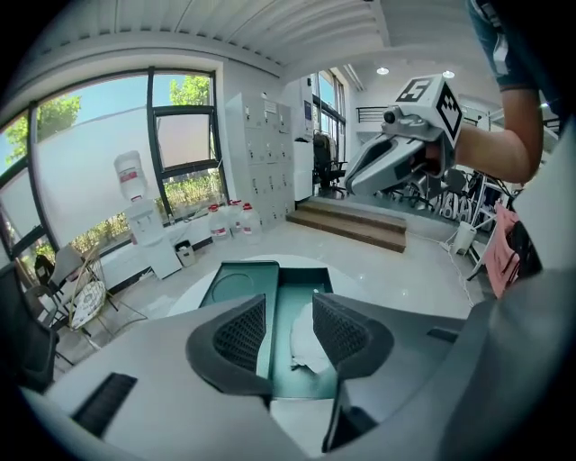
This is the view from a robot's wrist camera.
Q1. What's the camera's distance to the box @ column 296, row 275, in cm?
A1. 30.9cm

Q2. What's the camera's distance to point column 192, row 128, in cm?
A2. 152.6cm

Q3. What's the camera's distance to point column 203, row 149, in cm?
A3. 179.7cm

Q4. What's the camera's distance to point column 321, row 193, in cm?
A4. 307.3cm

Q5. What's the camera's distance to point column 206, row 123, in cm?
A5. 165.7cm

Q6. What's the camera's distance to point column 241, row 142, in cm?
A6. 152.1cm

